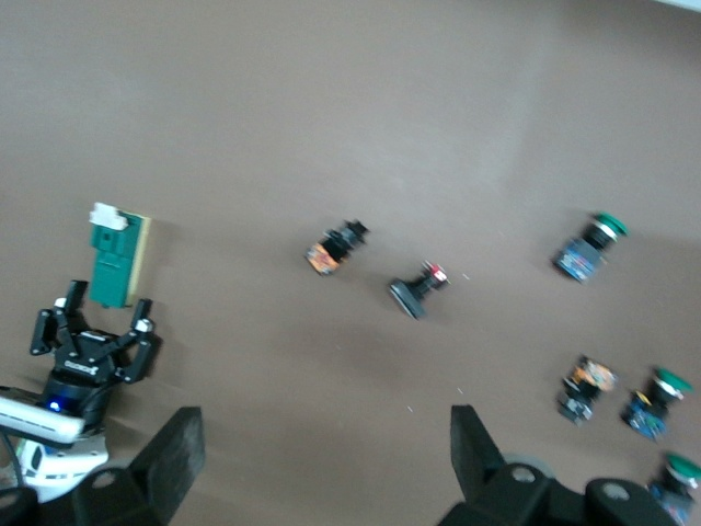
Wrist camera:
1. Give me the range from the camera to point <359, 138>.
50.8 cm from the camera.
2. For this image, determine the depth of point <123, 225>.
I'd say 49.9 cm.
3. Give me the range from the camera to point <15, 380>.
It's roughly 59.5 cm from the lens.
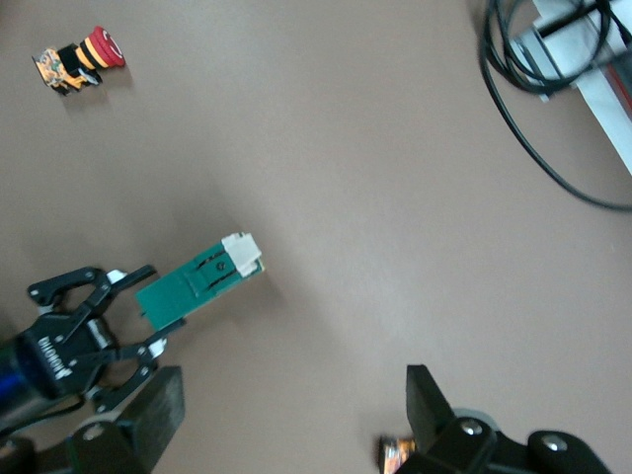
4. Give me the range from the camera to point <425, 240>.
41.0 cm from the camera.
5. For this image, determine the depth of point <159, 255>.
I'd say 39.9 cm.
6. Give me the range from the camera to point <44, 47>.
It's roughly 40.5 cm from the lens.
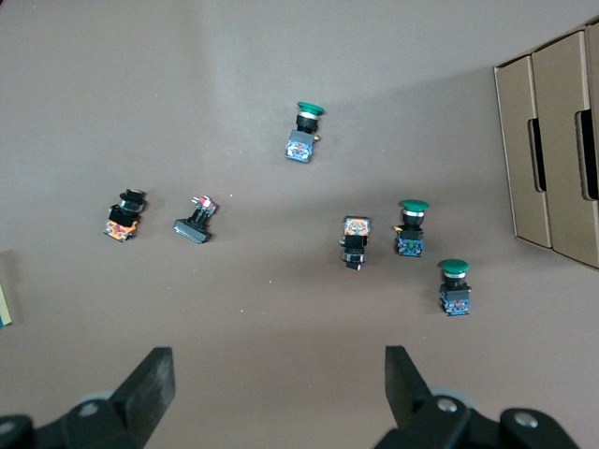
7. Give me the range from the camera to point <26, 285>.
58.7 cm from the camera.
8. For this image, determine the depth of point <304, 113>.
I'd say 48.8 cm.
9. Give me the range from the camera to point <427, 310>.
It's roughly 55.9 cm from the lens.
